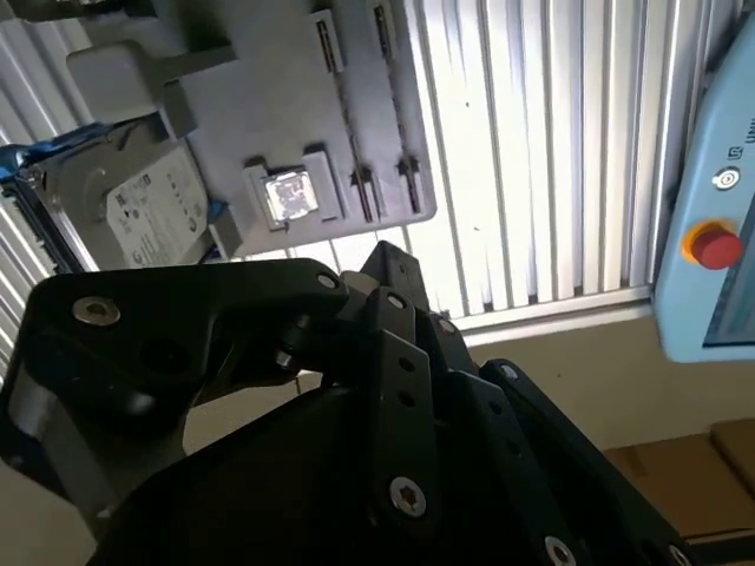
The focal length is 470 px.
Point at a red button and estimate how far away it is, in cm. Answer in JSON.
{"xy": [716, 248], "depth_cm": 32.8}
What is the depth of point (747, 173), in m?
0.32
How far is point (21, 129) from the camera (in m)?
0.34
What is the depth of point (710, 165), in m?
0.32
